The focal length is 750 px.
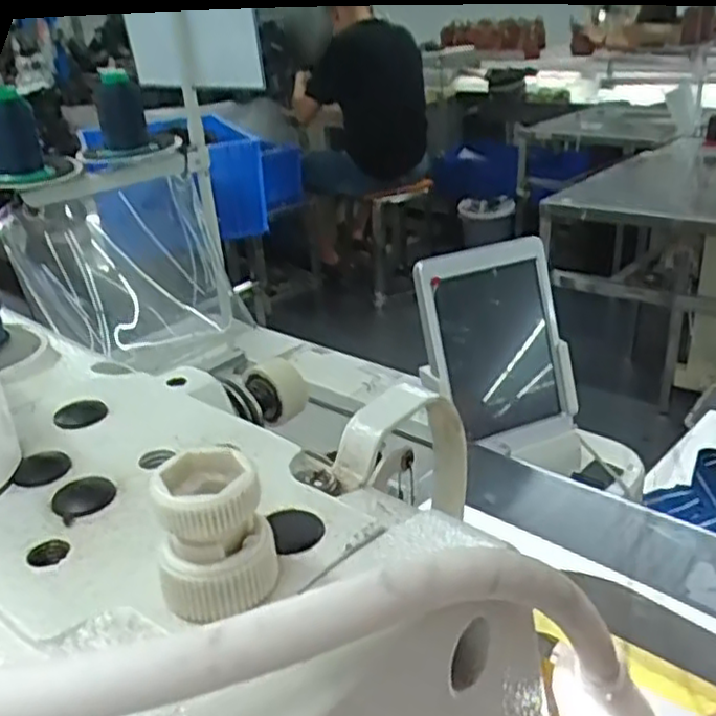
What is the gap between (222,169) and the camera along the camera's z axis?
1.668 metres

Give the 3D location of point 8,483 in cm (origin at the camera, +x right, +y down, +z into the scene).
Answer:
(-7.4, 2.6, 15.8)

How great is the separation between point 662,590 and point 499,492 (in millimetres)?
135

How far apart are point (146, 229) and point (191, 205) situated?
9.1 centimetres

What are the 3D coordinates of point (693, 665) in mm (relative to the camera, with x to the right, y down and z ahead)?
(190, 174, 422)

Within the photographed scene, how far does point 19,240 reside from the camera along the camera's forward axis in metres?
0.853

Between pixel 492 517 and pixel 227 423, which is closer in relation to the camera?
pixel 227 423

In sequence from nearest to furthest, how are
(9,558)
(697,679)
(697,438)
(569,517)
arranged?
1. (9,558)
2. (697,679)
3. (569,517)
4. (697,438)

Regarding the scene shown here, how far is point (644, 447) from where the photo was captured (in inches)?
82.83

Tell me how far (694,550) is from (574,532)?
7.8 centimetres

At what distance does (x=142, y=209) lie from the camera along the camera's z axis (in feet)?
3.059

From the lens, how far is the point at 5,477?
6.21 inches

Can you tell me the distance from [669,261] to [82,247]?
1.855 meters

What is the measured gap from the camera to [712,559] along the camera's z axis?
49.1cm

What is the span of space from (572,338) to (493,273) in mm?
1715

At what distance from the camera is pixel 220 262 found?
3.428 ft

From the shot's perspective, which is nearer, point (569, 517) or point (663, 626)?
point (663, 626)

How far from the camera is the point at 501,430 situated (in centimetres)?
78.8

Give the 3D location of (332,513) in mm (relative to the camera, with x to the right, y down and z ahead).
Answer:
(-5, 30, 143)

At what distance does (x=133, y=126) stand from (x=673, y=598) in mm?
775

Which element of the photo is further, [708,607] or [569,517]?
[569,517]

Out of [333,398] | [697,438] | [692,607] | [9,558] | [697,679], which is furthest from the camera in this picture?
[697,438]

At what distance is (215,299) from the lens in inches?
42.69
